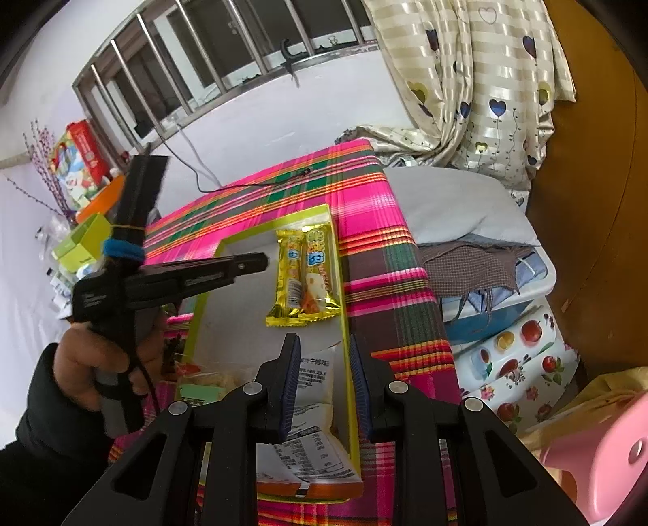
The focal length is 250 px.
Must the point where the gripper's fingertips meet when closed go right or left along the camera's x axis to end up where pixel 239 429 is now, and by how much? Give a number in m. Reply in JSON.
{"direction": "left", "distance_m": 0.025}

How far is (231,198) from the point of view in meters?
0.494

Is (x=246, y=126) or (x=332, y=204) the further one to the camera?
(x=246, y=126)

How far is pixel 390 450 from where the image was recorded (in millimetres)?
132

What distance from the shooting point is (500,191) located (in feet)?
1.743

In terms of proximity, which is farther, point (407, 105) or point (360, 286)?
point (407, 105)

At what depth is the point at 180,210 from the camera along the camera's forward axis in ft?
1.964

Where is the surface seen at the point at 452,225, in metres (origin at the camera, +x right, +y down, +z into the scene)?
(0.297, -0.114, 0.512)

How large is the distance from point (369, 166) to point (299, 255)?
0.769 feet

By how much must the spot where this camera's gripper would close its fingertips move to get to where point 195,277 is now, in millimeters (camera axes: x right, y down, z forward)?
(-79, -35, 9)

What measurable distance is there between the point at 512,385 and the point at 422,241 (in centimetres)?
60.4

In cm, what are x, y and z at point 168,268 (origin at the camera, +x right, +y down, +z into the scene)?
(-9.6, -0.4, 13.4)

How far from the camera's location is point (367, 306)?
214mm

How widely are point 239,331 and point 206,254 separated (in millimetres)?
205

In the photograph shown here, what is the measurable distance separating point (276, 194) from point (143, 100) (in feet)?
2.274

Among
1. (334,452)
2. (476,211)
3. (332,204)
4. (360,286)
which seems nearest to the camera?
(334,452)

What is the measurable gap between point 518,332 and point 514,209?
1.340ft

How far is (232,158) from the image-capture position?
714 millimetres

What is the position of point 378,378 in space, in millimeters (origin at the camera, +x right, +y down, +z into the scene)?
(21, 38, 85)

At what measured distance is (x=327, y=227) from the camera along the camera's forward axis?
0.883 feet

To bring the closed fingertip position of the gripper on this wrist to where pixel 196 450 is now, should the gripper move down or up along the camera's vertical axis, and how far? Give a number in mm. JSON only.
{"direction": "down", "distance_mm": 19}

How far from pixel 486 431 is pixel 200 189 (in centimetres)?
96.7

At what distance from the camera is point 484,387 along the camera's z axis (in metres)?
0.631

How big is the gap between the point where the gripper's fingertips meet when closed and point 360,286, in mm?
111

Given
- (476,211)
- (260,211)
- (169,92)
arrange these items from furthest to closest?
(169,92)
(476,211)
(260,211)

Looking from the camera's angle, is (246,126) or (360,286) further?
(246,126)

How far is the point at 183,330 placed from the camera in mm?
276
